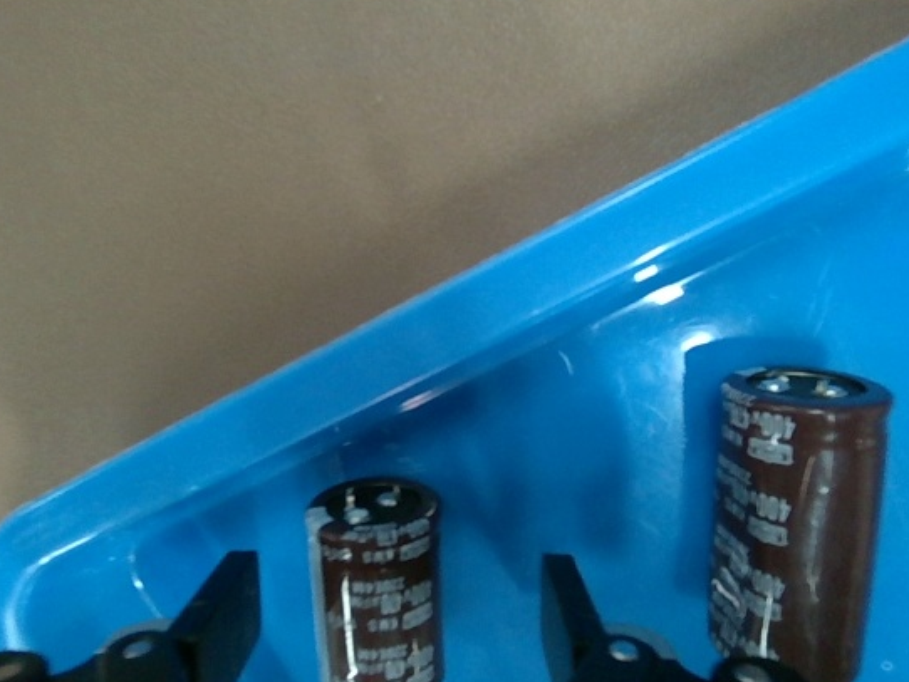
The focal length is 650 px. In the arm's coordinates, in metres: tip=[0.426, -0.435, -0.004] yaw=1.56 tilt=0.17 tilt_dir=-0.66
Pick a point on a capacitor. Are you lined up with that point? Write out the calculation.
Capacitor: pixel (379, 592)
Going straight down, the gripper lands at: (398, 602)
Gap right in the image ≈ 0.001 m
Gap up in the image ≈ 0.019 m
Image right, in the arm's axes = (cos(yaw), sin(yaw)) = (cos(1.56), sin(1.56)) = (0.011, 1.000)
Image up, in the arm's axes = (-sin(yaw), cos(yaw)) = (-1.000, 0.011)
Move = gap right × image right + gap up × image up = 0.001 × (0.011, 1.000) + 0.019 × (-1.000, 0.011) = (-0.019, 0.001) m
Goal = tip + move = (0.426, -0.435) + (-0.019, 0.001) = (0.407, -0.434) m
Length of the move = √((-0.019)² + 0.001²) = 0.019 m
Lined up (within 0.02 m)? 0.019 < 0.02, so yes
